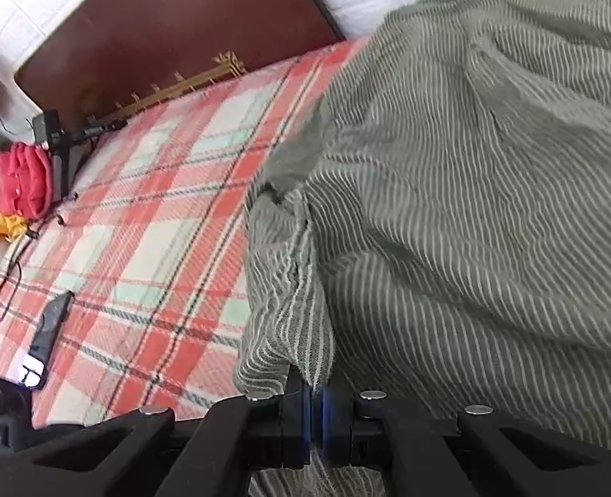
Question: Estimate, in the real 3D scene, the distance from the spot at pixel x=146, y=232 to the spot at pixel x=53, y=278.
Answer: Approx. 20.4cm.

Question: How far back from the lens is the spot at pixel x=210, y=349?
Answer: Approx. 33.4cm.

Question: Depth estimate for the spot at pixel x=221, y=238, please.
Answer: Approx. 41.0cm.

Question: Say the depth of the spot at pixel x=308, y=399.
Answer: Approx. 9.7cm.

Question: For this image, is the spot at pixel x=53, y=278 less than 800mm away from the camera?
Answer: Yep.

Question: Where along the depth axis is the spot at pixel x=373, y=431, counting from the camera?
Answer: Approx. 8.4cm.

